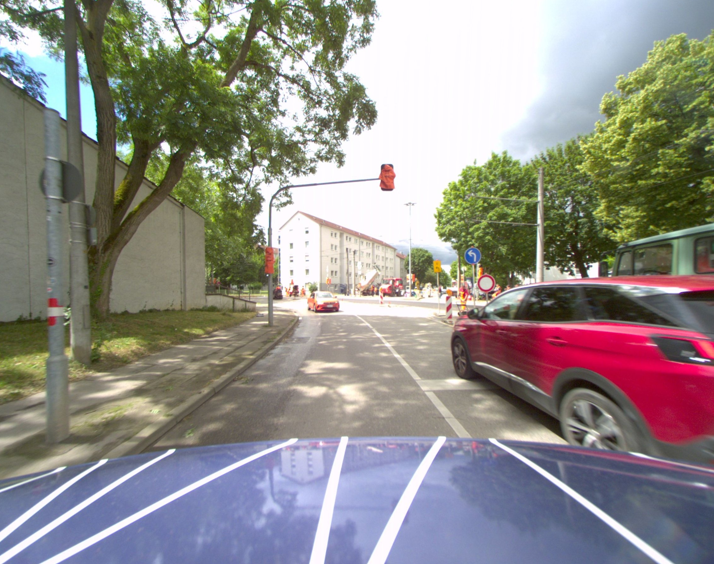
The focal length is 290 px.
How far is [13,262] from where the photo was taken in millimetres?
7365

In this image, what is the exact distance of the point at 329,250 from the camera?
59008mm

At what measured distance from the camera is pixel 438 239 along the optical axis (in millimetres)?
31438

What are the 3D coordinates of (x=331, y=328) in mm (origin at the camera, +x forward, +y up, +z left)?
(12513, -2050, 1163)

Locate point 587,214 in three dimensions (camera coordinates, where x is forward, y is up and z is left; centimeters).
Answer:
(2992, 662, -2271)

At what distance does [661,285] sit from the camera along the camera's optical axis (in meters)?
5.65

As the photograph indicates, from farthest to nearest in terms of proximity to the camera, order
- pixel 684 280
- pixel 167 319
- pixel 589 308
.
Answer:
pixel 167 319, pixel 684 280, pixel 589 308

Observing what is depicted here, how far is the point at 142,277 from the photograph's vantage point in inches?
421

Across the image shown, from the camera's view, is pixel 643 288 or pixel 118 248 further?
pixel 118 248

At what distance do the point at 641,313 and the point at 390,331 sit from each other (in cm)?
978

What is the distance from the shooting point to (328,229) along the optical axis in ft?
193

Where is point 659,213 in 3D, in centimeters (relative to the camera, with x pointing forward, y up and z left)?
(1680, 373, -1653)

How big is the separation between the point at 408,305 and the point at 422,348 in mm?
18004

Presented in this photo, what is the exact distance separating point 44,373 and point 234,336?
509 centimetres

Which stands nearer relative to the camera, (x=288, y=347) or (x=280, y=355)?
(x=280, y=355)

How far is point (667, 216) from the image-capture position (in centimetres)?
1616

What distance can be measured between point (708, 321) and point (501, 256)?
110ft

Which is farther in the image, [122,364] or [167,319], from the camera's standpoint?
[167,319]

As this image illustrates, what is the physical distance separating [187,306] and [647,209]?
24.2 metres

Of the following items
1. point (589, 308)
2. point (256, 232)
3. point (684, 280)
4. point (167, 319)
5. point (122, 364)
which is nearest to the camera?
point (589, 308)

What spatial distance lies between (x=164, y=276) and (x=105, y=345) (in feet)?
23.7

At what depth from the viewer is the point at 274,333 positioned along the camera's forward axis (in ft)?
34.5

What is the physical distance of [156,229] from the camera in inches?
448
